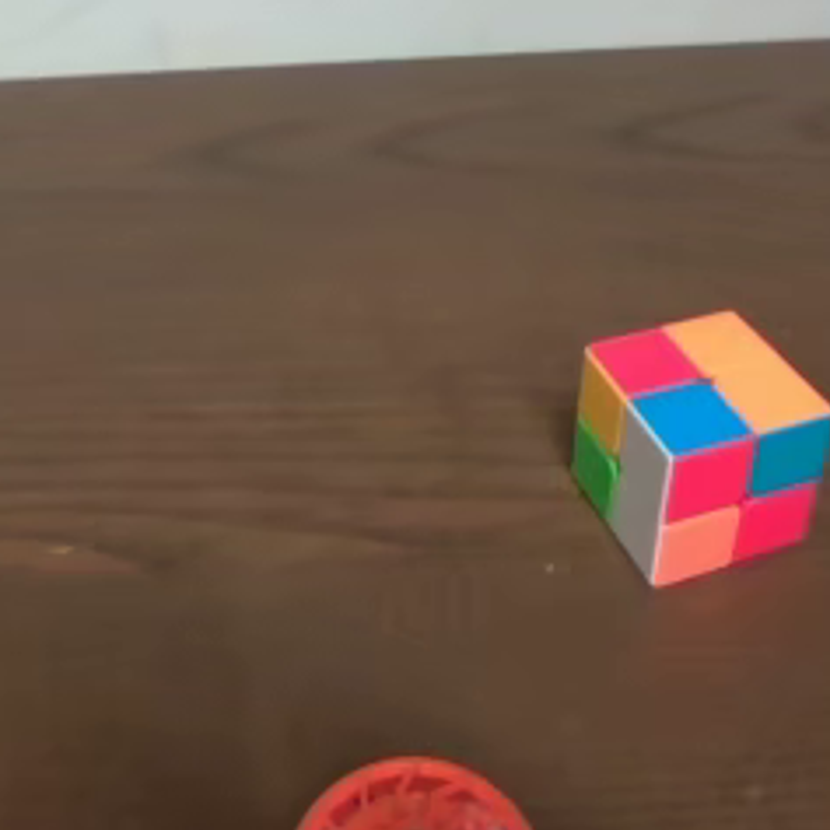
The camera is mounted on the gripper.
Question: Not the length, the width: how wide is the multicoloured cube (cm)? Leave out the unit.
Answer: 7.2

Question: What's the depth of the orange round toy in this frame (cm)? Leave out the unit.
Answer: 22.9

